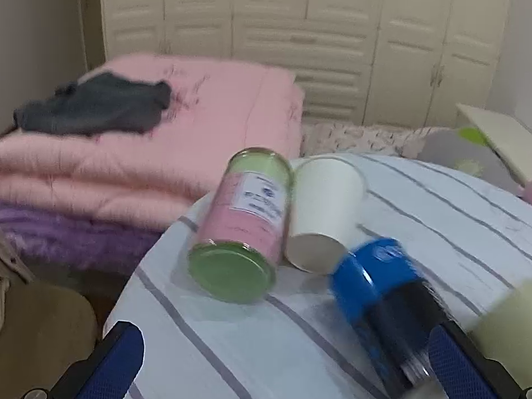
The white paper cup is at a depth of 28.5 cm.
The width across the white paper cup works out to 5.4 cm.
From one end to the other, the white paper cup is roughly 10.4 cm.
